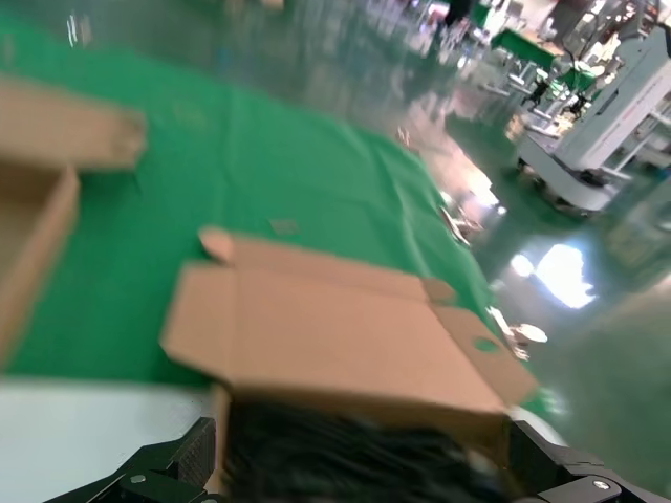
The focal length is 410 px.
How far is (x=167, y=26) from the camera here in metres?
2.63

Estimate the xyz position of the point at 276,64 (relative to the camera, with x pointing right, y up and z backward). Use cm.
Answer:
(-44.2, 136.4, -293.8)

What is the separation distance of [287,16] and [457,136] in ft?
6.47

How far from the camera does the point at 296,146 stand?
2.170 ft

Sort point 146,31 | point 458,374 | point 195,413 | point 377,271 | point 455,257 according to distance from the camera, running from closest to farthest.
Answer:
point 195,413 → point 458,374 → point 377,271 → point 455,257 → point 146,31

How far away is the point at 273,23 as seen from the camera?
3523mm

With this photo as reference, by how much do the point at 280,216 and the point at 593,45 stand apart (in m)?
5.25

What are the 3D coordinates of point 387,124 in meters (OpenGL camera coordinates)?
(0.364, 0.955, -3.016)

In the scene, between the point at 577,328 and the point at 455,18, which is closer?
the point at 577,328

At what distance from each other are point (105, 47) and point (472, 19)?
6.06m

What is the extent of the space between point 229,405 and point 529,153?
3.40 m

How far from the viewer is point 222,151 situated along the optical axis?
0.57 m

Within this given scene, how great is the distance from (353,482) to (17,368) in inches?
9.72

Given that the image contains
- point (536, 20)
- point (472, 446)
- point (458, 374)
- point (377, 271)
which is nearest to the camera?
point (472, 446)

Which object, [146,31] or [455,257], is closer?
[455,257]

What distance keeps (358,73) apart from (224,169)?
3.34m

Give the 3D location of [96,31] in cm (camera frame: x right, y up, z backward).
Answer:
(-131.2, 121.2, -221.3)

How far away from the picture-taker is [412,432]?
1.058 feet

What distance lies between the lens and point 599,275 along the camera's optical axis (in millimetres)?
2614

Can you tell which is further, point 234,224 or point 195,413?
point 234,224

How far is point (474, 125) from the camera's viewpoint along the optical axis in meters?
3.87

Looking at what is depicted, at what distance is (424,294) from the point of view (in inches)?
19.94

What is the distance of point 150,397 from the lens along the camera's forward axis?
29.7 centimetres
